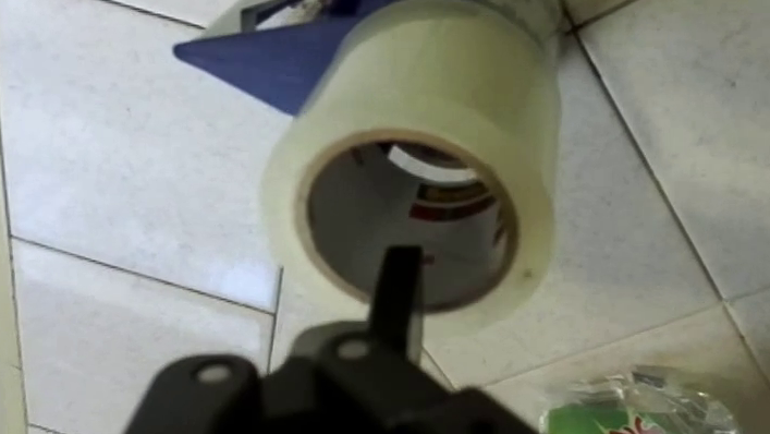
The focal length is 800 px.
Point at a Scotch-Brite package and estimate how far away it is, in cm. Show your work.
Pixel: (627, 414)
Opposite edges: (542, 415), (728, 411)
Size in pixels = sqrt((728 - 542)^2 + (415 - 411)^2) = 186 px
Real size ≈ 6.6 cm
Depth = focal length * real size / size in pixels = 800 * 6.6 / 186 = 28.4 cm
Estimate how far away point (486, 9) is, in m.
0.176
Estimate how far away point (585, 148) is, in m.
0.251
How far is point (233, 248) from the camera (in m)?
0.301
